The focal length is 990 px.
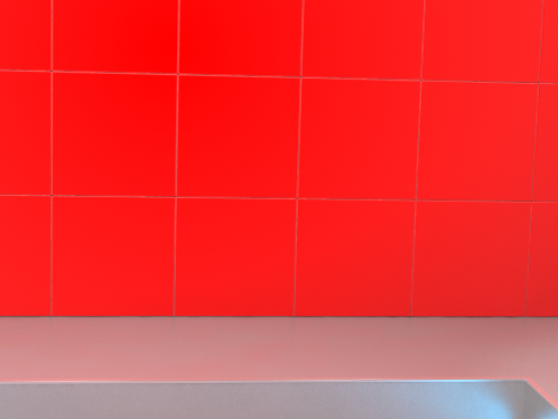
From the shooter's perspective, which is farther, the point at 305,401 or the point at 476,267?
the point at 476,267

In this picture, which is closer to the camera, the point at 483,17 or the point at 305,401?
the point at 305,401

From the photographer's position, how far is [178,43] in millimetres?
3951

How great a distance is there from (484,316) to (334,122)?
1060 millimetres

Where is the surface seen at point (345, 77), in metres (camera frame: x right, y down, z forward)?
(0.27, -0.54, 4.05)

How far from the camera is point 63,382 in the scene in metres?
3.30

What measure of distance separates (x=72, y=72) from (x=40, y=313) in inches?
39.0

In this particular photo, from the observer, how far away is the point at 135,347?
370 centimetres

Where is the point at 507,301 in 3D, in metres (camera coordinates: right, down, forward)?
(0.97, 0.39, 4.28)

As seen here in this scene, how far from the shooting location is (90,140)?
398cm

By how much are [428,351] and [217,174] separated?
1092mm

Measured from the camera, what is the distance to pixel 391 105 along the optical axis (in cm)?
408

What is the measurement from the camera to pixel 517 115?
4150 millimetres

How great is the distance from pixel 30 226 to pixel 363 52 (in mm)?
1525

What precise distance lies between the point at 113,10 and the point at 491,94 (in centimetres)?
158

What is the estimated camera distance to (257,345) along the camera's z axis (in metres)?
3.77

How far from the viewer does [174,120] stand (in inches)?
157

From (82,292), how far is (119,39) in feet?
3.42

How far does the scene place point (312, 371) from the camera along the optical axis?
3.49m

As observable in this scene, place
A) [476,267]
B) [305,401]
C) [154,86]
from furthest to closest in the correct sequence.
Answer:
1. [476,267]
2. [154,86]
3. [305,401]

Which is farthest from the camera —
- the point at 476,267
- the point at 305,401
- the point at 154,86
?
the point at 476,267

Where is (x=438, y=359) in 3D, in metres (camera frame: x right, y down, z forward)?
(0.58, 0.55, 3.68)

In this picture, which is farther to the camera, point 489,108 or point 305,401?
point 489,108
